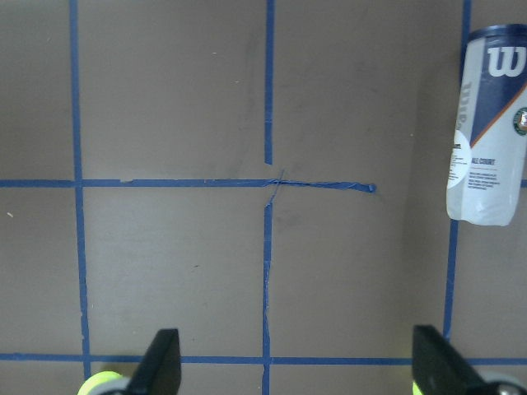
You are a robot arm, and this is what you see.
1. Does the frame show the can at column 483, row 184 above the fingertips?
yes
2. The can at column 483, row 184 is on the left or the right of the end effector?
right
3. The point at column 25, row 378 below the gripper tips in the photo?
yes
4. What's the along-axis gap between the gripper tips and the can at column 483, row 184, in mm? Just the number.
265
